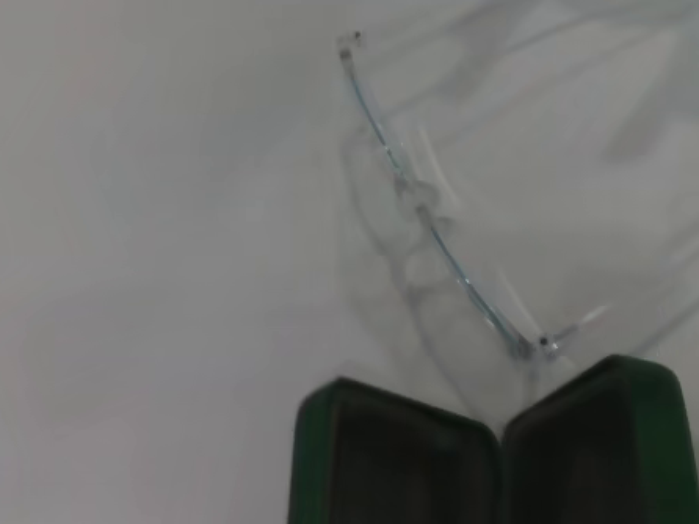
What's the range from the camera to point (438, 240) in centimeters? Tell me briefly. Approximately 33.1 cm.
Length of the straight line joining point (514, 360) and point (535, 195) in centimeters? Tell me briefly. Looks like 6.1 cm.
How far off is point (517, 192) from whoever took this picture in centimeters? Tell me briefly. Maybe 33.2 cm.
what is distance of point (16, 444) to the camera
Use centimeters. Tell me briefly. 35.2 cm, roughly.
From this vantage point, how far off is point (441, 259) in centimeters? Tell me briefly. Estimated at 33.0 cm.
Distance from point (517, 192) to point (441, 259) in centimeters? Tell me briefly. Roughly 3.6 cm in a straight line.
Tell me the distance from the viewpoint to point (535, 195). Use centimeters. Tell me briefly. About 32.9 cm.
